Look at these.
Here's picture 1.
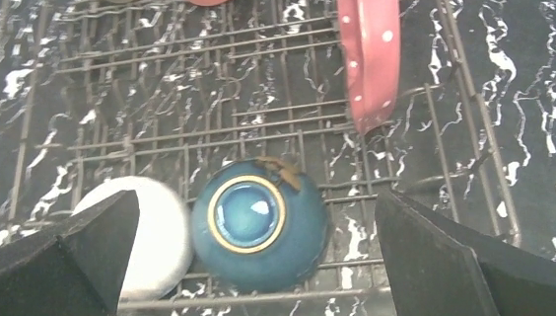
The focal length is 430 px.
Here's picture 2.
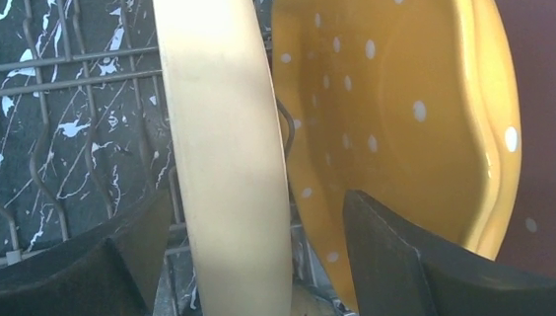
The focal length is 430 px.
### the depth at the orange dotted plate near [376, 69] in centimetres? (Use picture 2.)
18.0cm

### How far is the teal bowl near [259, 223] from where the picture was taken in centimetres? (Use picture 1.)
32.3cm

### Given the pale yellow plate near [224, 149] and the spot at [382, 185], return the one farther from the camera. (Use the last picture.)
the spot at [382, 185]

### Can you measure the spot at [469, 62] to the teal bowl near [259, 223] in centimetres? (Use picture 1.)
27.0cm

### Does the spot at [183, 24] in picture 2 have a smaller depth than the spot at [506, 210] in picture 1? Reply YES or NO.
YES

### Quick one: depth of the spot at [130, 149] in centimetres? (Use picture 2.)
27.5cm

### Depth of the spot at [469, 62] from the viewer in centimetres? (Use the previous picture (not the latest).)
42.6cm

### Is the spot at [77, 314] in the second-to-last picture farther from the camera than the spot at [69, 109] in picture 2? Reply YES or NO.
NO

